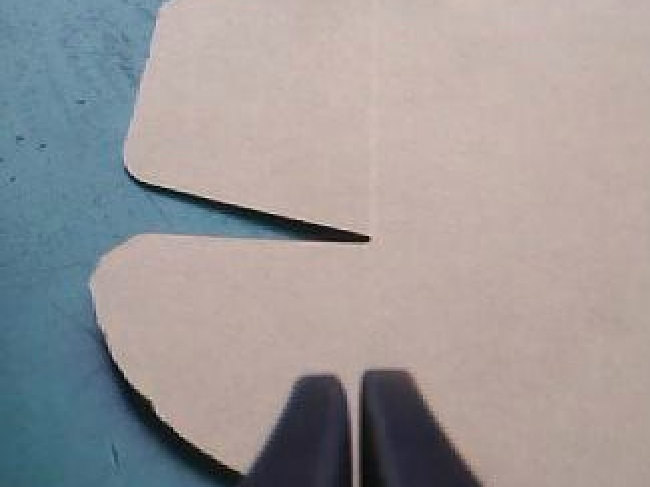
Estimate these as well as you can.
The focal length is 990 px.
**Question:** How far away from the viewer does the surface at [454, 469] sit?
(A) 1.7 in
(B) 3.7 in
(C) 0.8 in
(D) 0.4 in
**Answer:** B

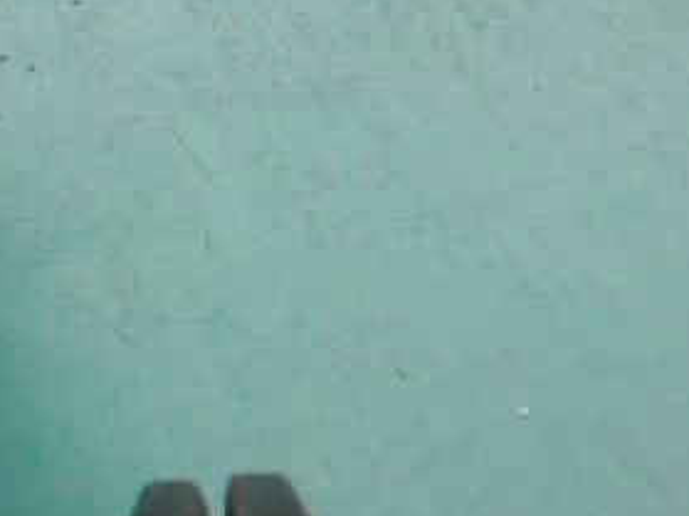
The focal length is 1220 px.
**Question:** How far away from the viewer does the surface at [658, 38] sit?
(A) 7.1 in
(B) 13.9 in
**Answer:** B

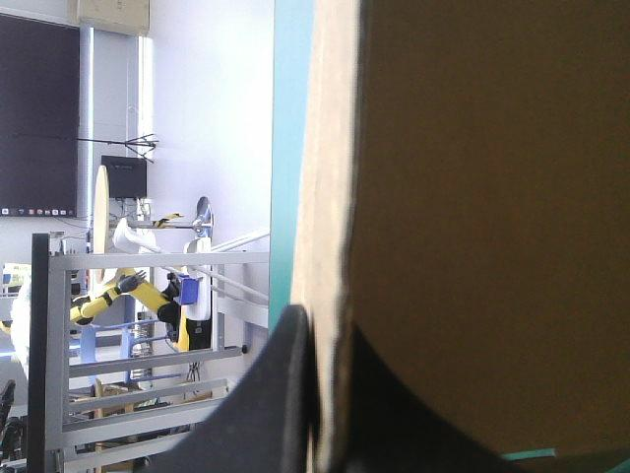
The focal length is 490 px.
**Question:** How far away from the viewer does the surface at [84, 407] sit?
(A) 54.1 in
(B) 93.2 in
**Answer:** B

